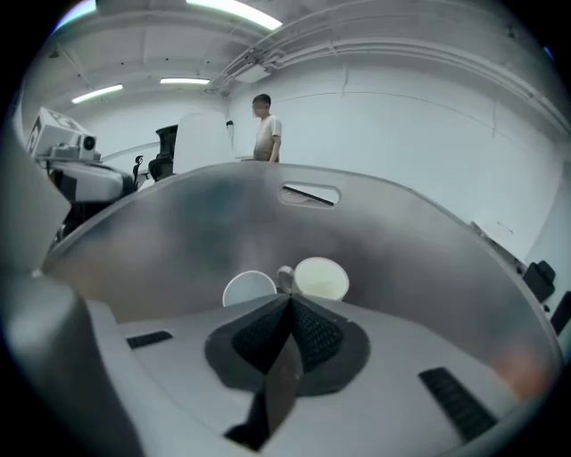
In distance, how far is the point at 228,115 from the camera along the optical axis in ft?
11.841

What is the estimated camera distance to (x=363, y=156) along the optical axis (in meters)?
1.895

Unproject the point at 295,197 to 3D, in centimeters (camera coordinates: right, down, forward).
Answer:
(6.7, -64.9, 279.9)

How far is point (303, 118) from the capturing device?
7.349 ft

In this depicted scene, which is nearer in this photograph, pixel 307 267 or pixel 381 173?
pixel 307 267

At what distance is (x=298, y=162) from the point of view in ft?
8.919

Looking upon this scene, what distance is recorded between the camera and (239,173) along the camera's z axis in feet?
0.520

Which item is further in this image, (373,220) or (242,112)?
(242,112)

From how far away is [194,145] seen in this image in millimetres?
281

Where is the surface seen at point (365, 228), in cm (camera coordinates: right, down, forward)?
(10.0, 0.1, 17.2)

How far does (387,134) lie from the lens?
151.6 centimetres

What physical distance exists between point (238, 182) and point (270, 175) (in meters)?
0.043

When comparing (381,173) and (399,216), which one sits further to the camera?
(381,173)

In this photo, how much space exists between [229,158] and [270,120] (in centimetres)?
123.4

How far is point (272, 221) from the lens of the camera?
0.197 metres

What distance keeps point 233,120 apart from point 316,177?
17.374 ft

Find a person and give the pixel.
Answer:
[265,130]

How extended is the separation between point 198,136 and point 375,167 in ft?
7.672
